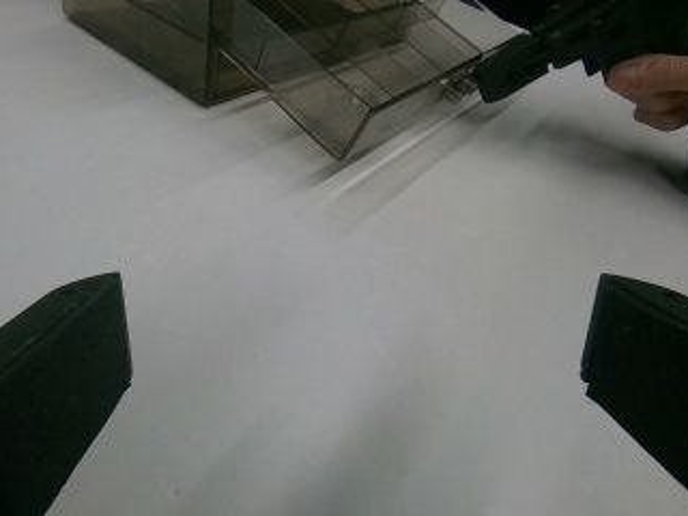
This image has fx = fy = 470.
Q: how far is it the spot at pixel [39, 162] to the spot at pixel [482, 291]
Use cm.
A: Roughly 20.2 cm.
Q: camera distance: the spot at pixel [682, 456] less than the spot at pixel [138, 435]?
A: Yes.
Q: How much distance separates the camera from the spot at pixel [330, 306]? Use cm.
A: Roughly 18.0 cm.
